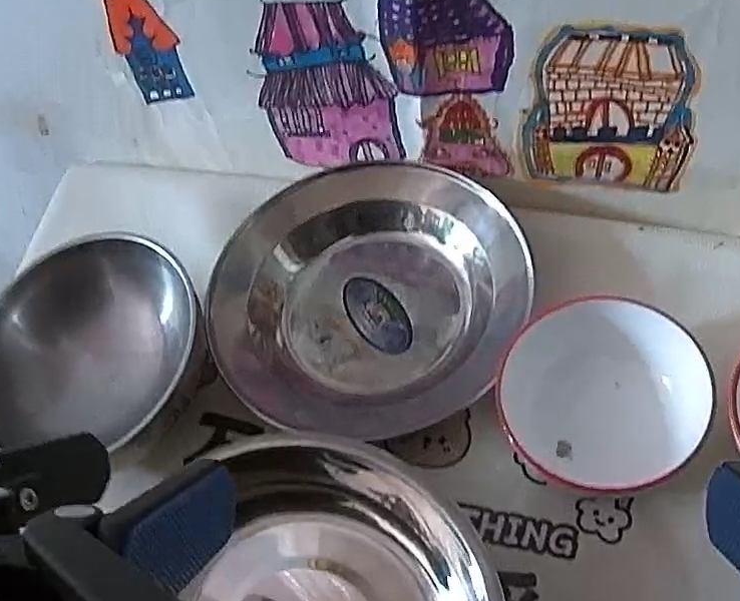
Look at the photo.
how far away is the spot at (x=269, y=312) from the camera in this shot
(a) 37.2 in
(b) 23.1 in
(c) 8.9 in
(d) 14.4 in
(d)
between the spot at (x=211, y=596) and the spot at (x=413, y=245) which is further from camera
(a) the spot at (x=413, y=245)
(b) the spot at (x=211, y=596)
(a)
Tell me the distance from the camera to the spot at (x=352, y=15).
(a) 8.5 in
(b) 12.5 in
(b)
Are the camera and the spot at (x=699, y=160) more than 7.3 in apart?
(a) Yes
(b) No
(a)
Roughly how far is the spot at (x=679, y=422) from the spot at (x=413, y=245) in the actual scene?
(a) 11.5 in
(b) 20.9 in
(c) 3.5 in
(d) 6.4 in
(d)
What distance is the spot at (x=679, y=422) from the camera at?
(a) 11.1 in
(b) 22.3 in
(a)
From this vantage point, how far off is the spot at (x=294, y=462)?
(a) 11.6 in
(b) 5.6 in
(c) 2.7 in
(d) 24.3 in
(a)
